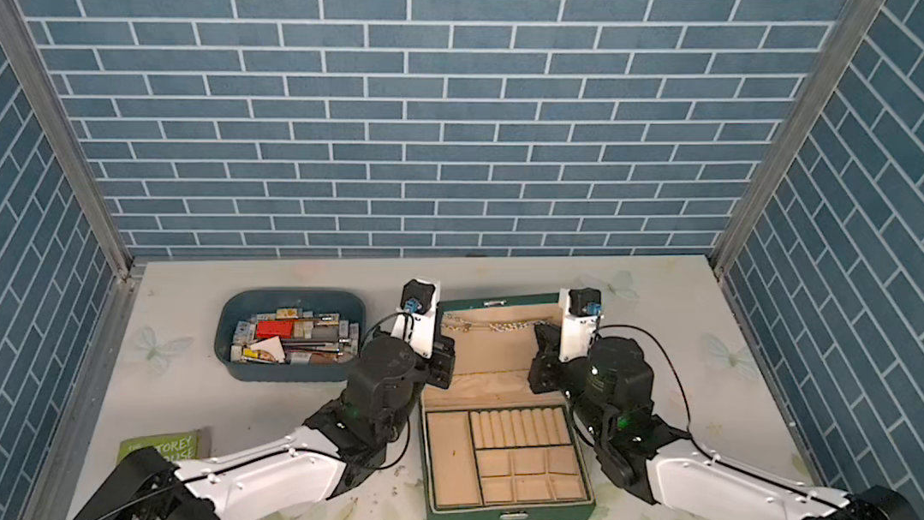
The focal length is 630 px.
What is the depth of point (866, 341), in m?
0.90
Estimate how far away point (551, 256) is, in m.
1.27
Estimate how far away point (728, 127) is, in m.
1.05
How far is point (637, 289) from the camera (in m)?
1.21
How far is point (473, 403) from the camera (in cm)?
97.7
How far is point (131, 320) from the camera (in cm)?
114.2
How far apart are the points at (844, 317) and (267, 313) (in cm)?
91.4
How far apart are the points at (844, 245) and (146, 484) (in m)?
0.99
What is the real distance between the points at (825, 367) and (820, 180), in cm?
29.5
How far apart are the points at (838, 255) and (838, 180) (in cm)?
11.3
